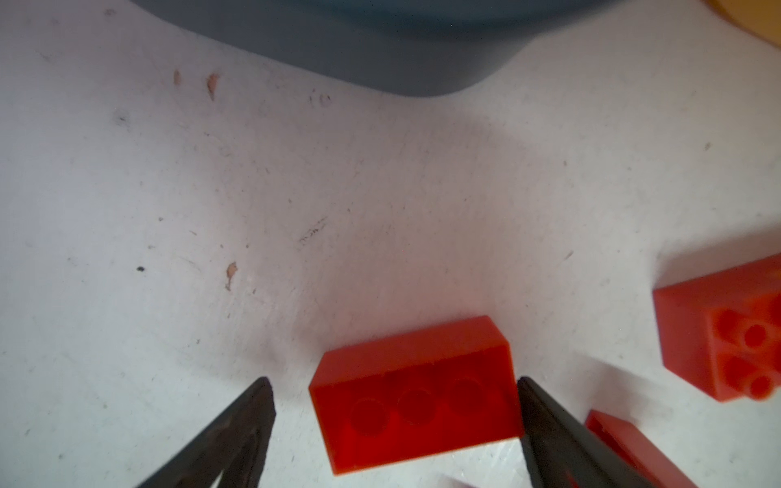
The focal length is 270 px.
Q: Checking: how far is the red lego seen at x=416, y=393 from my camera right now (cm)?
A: around 8.9cm
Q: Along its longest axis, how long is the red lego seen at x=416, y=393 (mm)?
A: around 64mm
